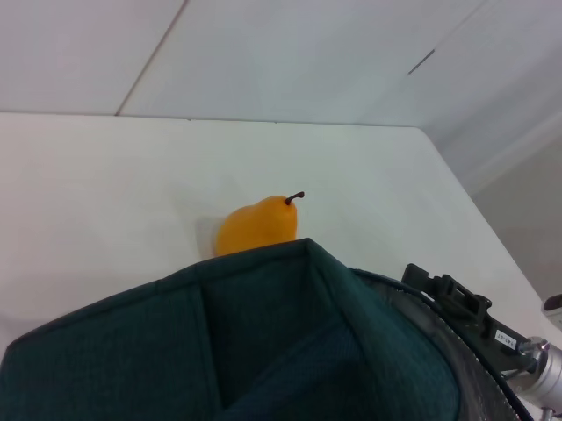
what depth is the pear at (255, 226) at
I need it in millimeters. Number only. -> 454
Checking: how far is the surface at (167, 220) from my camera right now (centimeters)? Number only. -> 45.5
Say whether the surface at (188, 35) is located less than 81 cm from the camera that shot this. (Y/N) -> Y.
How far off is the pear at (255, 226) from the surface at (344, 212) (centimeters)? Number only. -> 19.9
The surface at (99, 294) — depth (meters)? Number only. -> 0.381
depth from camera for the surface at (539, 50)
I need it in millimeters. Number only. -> 830
